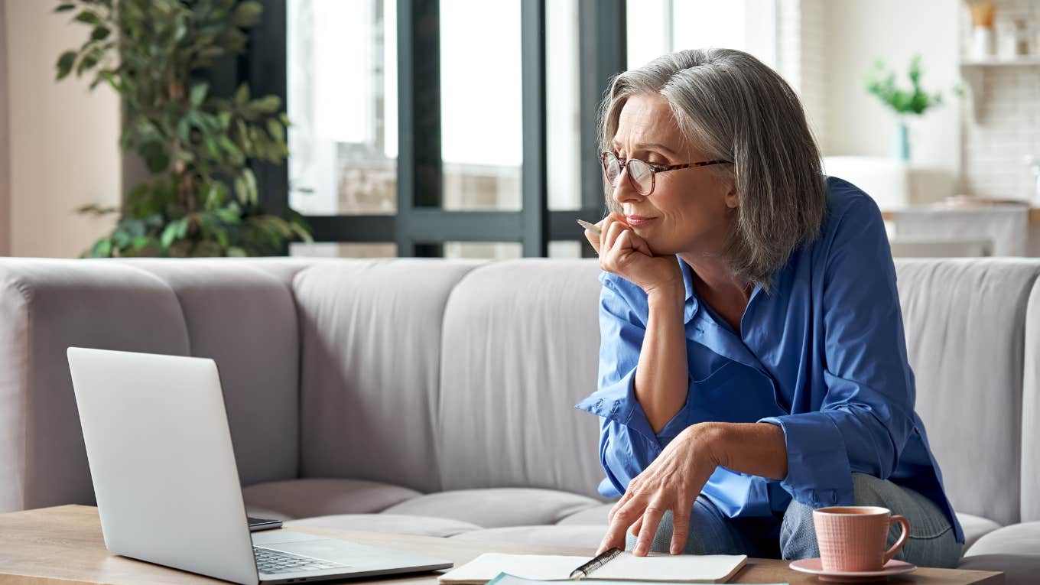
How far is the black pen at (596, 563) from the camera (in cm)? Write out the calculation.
Edges: (570, 578), (620, 549)
Real size across the view ≈ 6.5 cm
Size in pixels = √((620 − 570)² + (578 − 549)²) = 58 px
Focal length ≈ 2620 px
Distance from the camera = focal length × real size / size in pixels = 2620 × 6.5 / 58 = 293.6 cm
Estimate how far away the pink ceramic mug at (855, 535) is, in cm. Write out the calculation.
Edges: (814, 532), (909, 532)
Real size across the view ≈ 10.4 cm
Size in pixels = 909 − 814 = 95 px
Distance from the camera = focal length × real size / size in pixels = 2620 × 10.4 / 95 = 286.8 cm
